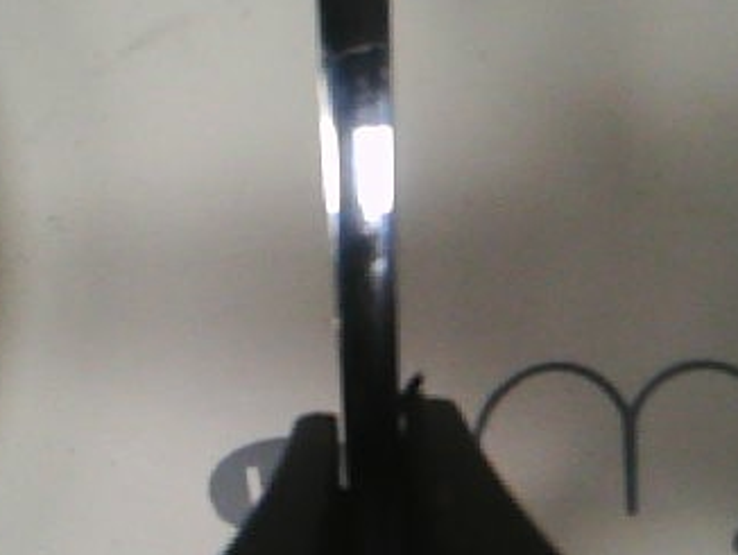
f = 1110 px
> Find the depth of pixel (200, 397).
Looking through the camera, pixel (200, 397) is about 0.18 metres away.
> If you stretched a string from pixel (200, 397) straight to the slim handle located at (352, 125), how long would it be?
The actual distance between pixel (200, 397) and the slim handle located at (352, 125) is close to 0.10 metres.
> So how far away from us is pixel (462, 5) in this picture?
The depth of pixel (462, 5) is 0.17 metres.
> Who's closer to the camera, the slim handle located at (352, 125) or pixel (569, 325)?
Between pixel (569, 325) and the slim handle located at (352, 125), the nearer to the camera turns out to be the slim handle located at (352, 125).
